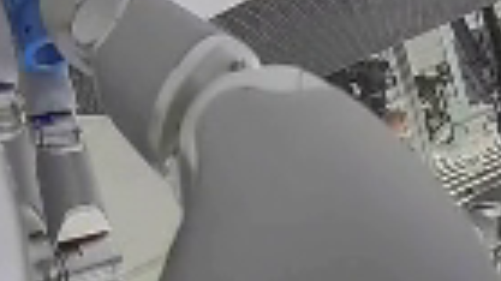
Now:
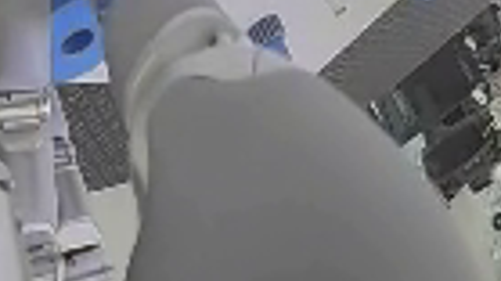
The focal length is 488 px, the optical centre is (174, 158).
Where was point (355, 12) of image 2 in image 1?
out of view
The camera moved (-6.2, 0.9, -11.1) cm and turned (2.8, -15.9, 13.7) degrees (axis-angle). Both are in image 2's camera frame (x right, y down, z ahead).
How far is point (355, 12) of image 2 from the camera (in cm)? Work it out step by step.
Match in image 1: out of view, so can't triangulate
Estimated depth ≈ 33.1 cm
